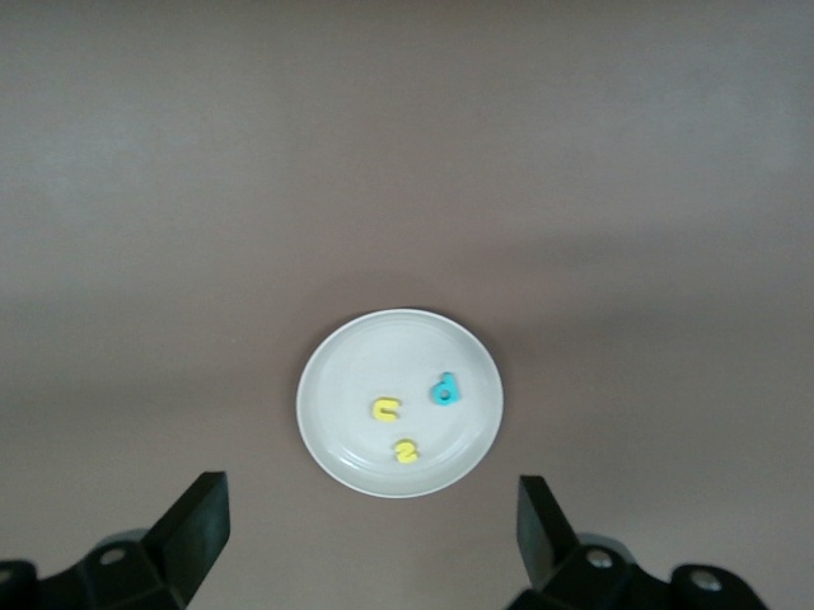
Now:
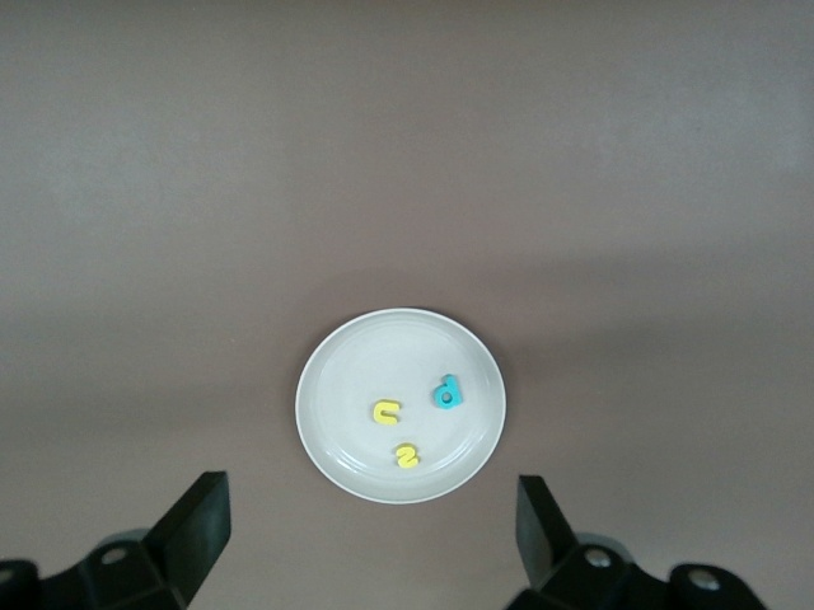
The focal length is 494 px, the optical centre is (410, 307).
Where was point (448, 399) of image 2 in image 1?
[446, 396]
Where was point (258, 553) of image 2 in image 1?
[261, 547]
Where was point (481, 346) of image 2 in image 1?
[478, 344]
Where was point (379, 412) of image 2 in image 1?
[379, 409]
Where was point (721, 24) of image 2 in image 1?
[714, 28]
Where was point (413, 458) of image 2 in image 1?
[413, 453]
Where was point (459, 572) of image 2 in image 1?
[457, 562]
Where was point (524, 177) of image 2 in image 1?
[521, 178]
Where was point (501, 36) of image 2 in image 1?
[499, 38]
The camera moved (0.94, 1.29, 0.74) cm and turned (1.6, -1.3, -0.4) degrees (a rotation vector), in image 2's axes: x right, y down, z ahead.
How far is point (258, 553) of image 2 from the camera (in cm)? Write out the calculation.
Same point in image 1: (261, 547)
Lens distortion: small
Corrected for the turn = (261, 547) rotated by (-1.6, 1.3, 0.4) degrees = (269, 562)
Shift in x = 269 - 258 = 11 px
Pixels from centre = 269 - 410 = -141 px
Depth = (focal length * move right - pixels from centre * move ahead) / shift = (494 * 0.94 - (-141) * 0.74) / 11 = (464.36 - (-104.34)) / 11 = 568.7 / 11 = 51.7 cm
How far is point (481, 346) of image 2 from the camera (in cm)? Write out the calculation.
Same point in image 1: (478, 344)
Lens distortion: small
Corrected for the turn = (478, 344) rotated by (-1.6, 1.3, 0.4) degrees = (489, 359)
Shift in y = 359 - 346 = 13 px
Pixels from centre = 359 - 307 = 52 px
Depth = (focal length * move down - pixels from centre * move ahead) / shift = (494 * 1.29 - 52 * 0.74) / 13 = (637.26 - 38.48) / 13 = 598.78 / 13 = 46.1 cm
